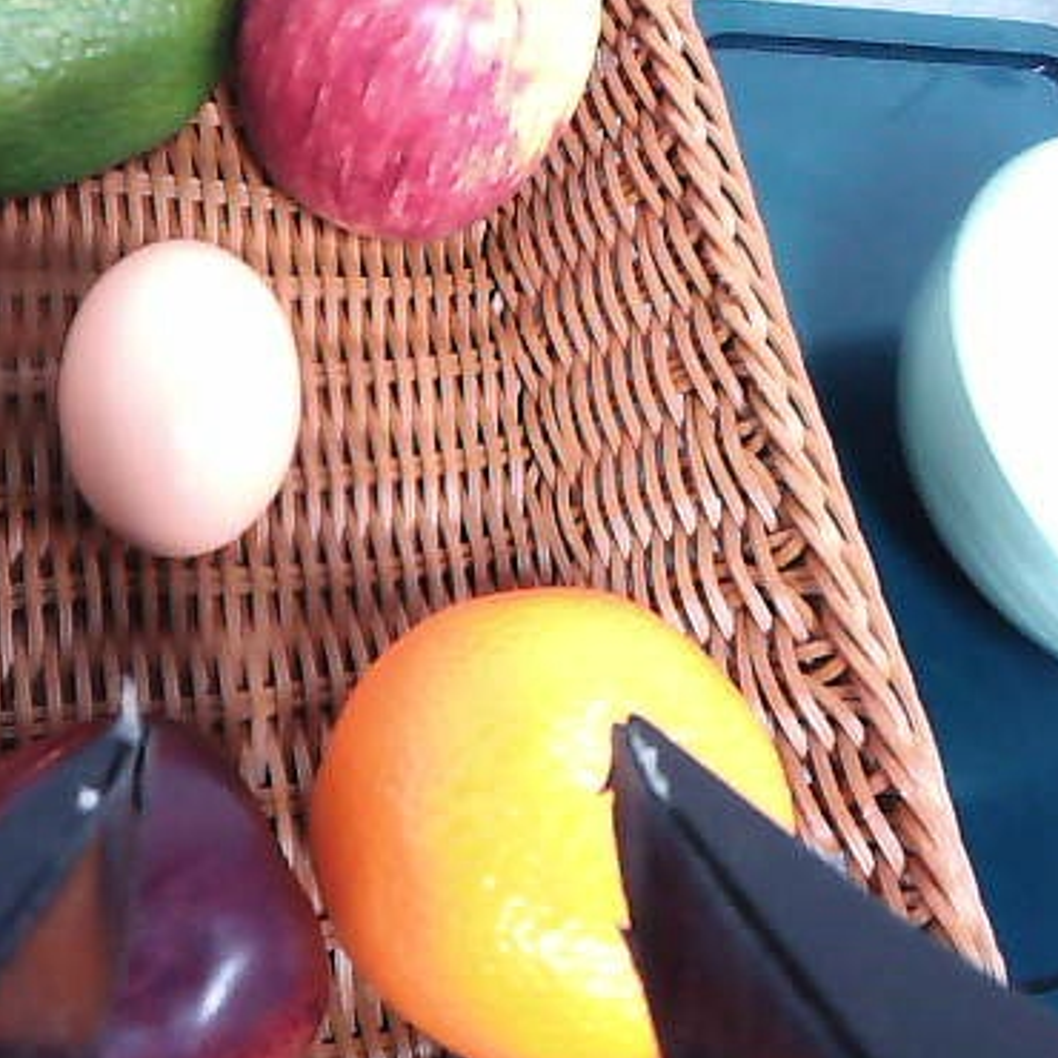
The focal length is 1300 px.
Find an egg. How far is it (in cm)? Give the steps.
Pixel: (178, 396)
Opposite edges: (180, 241), (180, 559)
Apparent size = 559 - 241 = 318 px
Physical size ≈ 5.8 cm
Distance from the camera = focal length × physical size / apparent size = 1300 × 5.8 / 318 = 23.7 cm
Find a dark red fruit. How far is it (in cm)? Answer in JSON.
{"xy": [201, 967], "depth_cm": 17.0}
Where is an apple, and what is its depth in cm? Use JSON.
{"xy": [416, 35], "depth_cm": 23.6}
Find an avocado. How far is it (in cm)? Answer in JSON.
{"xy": [30, 27], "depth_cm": 23.0}
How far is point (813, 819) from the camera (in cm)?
22.9
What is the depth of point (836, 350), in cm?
33.7
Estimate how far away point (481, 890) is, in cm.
18.9
